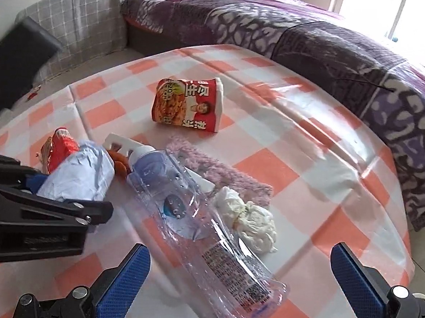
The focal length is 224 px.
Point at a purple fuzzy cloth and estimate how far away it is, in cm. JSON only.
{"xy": [213, 169], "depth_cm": 22.5}
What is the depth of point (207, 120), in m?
0.260
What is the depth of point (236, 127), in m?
0.286
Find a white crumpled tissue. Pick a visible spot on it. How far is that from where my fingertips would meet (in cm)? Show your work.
Where the fingertips would meet: at (243, 245), depth ≈ 12.9 cm
White crumpled tissue: at (249, 216), depth ≈ 17.6 cm
Ahead = object depth - fingertip depth = 17.6 - 12.9 = 4.7 cm
Right of the fingertips ≈ 0.5 cm
Down from the fingertips ≈ -1.2 cm
Total distance = √(ahead² + right² + down²) = √(4.7² + 0.5² + (-1.2)²) = 4.9 cm
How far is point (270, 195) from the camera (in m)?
0.211
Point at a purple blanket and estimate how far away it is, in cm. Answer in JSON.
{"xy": [350, 56], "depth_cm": 37.8}
